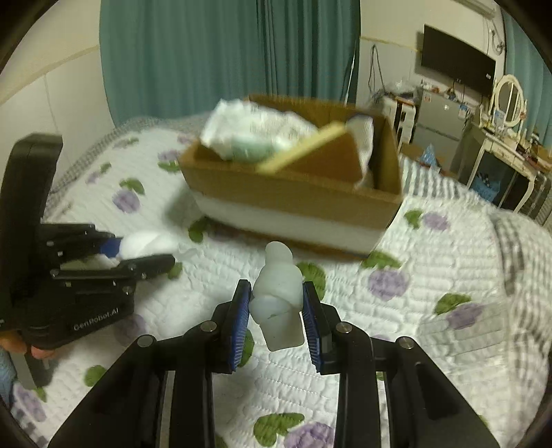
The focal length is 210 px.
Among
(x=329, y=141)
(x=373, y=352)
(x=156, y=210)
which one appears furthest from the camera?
(x=156, y=210)

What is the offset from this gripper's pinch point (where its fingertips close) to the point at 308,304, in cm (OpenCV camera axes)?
(1.5, -0.1, -3.2)

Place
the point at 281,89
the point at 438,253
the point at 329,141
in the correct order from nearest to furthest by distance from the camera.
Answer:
the point at 329,141 < the point at 438,253 < the point at 281,89

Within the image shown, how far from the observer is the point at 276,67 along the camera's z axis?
5.425 feet

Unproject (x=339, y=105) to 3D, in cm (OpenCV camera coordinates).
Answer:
(9.2, -17.9, 25.7)

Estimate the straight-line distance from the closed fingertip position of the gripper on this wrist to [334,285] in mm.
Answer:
119

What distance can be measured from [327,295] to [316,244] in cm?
5.8

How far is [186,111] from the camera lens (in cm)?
114.9

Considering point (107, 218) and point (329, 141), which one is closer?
point (329, 141)

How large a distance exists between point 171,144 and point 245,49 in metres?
1.708

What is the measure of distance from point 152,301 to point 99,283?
0.407ft

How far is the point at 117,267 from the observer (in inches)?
4.52

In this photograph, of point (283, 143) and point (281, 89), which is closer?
point (283, 143)

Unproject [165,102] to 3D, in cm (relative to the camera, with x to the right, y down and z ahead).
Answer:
(-66.8, -77.5, 98.3)

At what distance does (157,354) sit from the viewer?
62 mm

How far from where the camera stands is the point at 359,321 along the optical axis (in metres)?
0.199

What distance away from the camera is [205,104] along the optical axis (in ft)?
4.138

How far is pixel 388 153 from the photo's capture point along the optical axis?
0.220 metres

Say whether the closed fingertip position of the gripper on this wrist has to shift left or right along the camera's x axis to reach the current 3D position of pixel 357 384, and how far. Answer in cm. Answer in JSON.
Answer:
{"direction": "right", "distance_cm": 2.3}

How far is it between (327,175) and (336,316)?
15.7 cm

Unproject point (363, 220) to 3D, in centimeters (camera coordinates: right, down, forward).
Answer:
(7.7, -0.9, 17.6)

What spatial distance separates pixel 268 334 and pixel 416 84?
207.3 cm

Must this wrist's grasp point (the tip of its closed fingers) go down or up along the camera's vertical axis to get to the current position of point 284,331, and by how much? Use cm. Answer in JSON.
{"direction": "down", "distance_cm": 1.9}

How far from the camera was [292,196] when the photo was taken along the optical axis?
0.181m

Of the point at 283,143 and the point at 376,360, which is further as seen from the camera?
the point at 283,143

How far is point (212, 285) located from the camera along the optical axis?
233 mm

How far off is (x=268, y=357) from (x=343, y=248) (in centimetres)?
13.5
